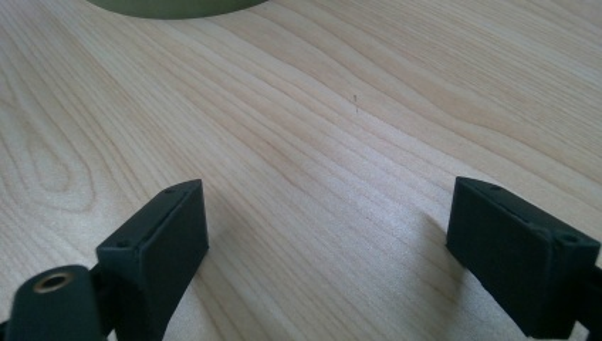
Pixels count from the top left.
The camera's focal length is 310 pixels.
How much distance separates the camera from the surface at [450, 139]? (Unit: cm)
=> 12.0 centimetres
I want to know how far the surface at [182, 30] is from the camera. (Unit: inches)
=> 6.0 inches
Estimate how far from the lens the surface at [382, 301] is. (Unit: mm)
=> 91 millimetres
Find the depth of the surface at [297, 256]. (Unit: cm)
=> 9.8 centimetres
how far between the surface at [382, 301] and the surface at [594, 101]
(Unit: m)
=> 0.126 metres
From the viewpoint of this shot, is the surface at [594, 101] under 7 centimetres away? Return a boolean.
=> false
